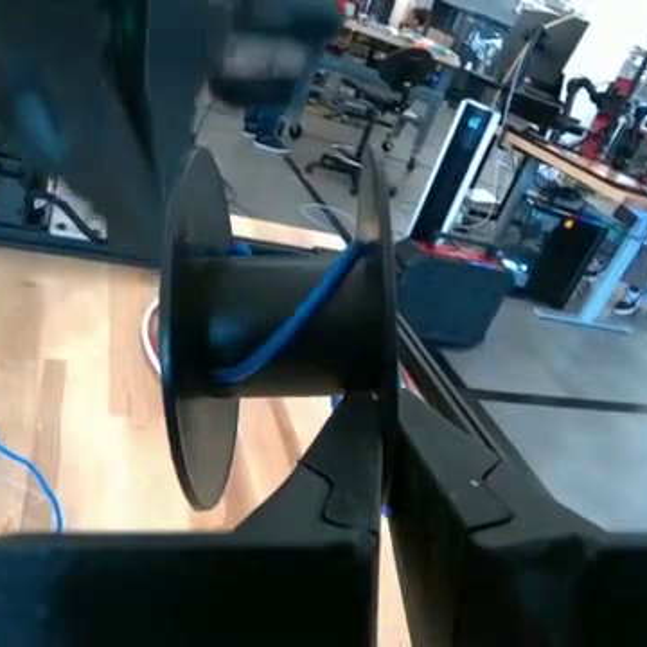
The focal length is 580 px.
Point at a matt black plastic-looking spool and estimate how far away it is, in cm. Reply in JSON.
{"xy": [229, 295], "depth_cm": 12.2}
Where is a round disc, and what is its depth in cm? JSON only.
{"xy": [202, 416], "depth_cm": 11.8}
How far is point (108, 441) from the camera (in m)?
0.363
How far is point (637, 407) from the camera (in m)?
2.487
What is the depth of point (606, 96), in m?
3.493
